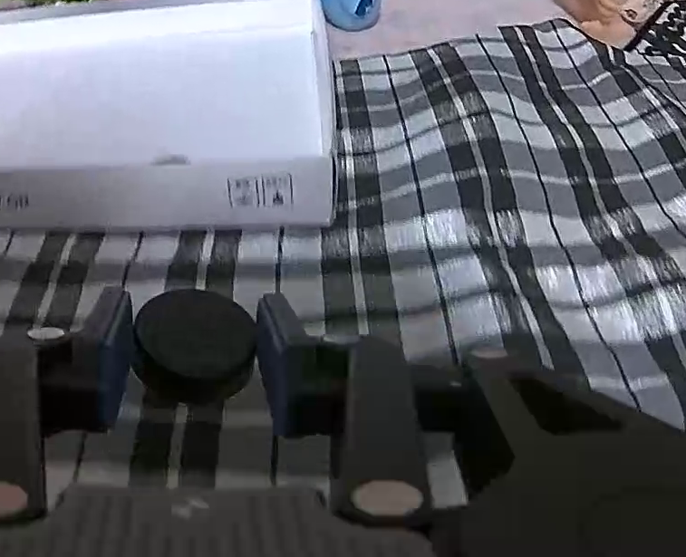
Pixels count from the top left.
closest to cam between pixel x=371, y=406 and the checked cloth @ x=607, y=201?
Answer:
pixel x=371, y=406
Along the viewing direction, how far away is the box @ x=56, y=190? (Unit: mm)
Answer:
271 mm
Which is at less depth: pixel x=458, y=268 or pixel x=397, y=119?
Answer:
pixel x=458, y=268
Estimate how far the checked cloth @ x=607, y=201 lies from the box @ x=56, y=190 in the physical scene. (Unit: mm)
Answer:
253 mm
